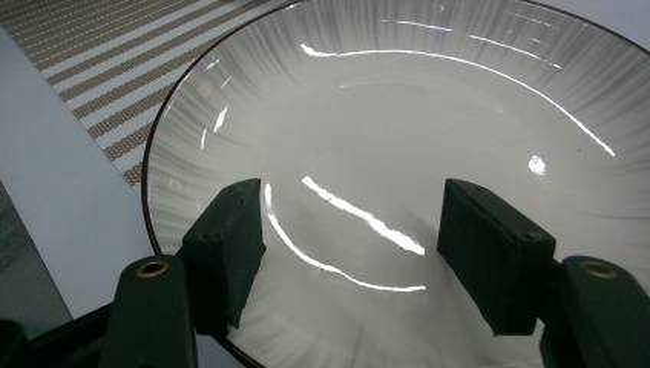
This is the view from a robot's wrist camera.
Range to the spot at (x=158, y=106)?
186 millimeters
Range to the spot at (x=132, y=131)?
176 millimeters
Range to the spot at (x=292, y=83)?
160 millimeters
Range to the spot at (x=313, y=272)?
108 millimeters
